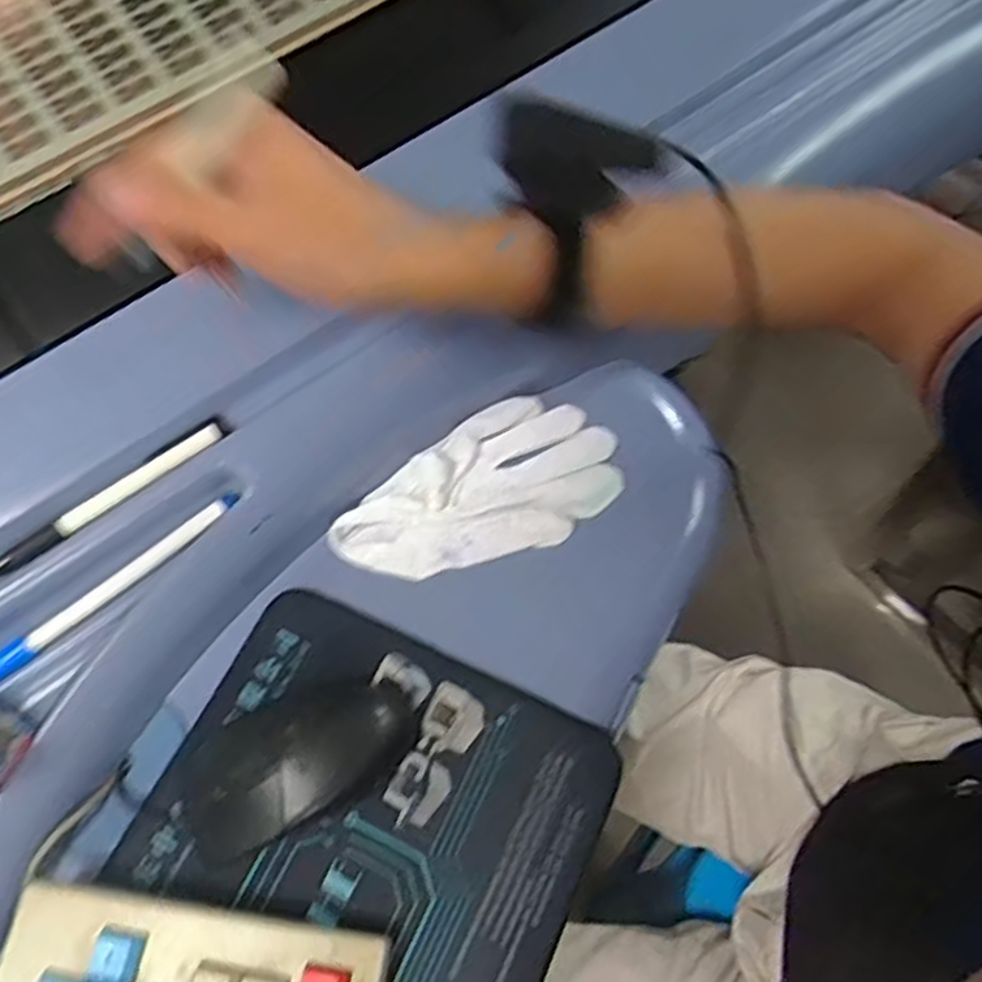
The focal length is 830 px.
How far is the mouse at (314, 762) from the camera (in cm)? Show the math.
Edges: (185, 818), (407, 694)
Physical size ≈ 12.1 cm
Size in the image = √((407 - 185)² + (818 - 694)²) = 254 px
Distance = focal length × physical size / size in the image = 830 × 12.1 / 254 = 39.5 cm
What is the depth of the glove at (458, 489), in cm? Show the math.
Edges: (357, 567), (584, 411)
Physical size ≈ 15.2 cm
Size in the image = √((584 - 357)² + (567 - 411)²) = 275 px
Distance = focal length × physical size / size in the image = 830 × 15.2 / 275 = 45.9 cm
